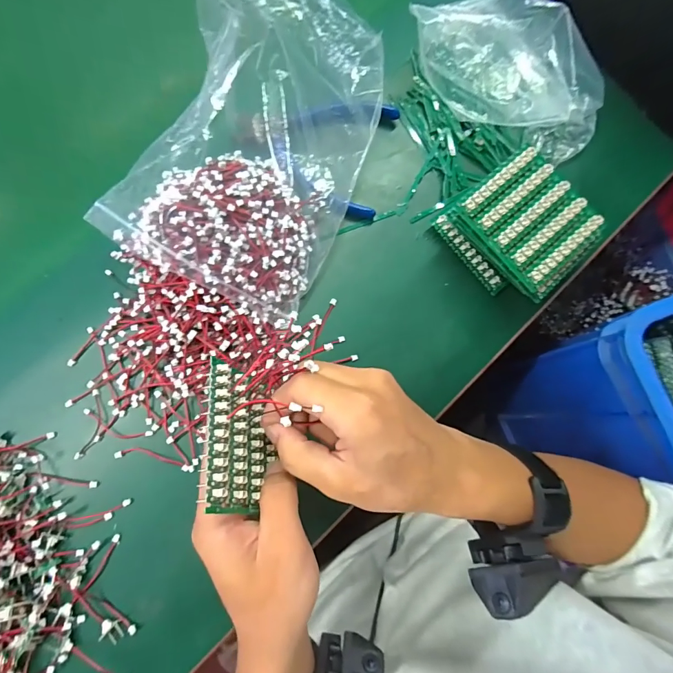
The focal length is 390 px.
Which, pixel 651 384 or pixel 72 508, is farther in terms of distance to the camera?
pixel 651 384

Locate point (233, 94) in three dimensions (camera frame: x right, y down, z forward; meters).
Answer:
(-0.077, -0.180, 0.293)

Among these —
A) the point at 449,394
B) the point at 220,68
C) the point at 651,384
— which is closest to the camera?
the point at 220,68

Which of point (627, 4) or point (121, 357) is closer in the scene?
point (121, 357)

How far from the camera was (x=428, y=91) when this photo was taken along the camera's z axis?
1.209ft

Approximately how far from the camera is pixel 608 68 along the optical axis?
1.234 ft

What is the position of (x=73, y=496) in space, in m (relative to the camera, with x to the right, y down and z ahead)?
(-0.198, 0.120, 0.281)

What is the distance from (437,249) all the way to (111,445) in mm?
306

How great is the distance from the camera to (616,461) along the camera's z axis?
48.7 centimetres

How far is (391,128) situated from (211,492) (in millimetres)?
343

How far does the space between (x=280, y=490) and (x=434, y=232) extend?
24.5 centimetres

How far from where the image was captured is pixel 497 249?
0.303m

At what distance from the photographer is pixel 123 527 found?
0.278 meters

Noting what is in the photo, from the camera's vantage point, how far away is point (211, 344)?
11.61 inches

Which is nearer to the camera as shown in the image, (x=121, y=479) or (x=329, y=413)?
(x=329, y=413)

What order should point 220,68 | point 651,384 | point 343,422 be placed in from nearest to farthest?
1. point 343,422
2. point 220,68
3. point 651,384

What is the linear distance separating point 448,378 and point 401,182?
176 millimetres

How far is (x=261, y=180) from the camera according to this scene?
0.291 meters

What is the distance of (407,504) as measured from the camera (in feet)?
0.694

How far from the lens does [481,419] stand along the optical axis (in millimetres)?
503

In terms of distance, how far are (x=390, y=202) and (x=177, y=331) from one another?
0.692ft

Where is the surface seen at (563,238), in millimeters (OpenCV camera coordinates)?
(171, -74, 309)

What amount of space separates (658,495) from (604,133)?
0.310 meters
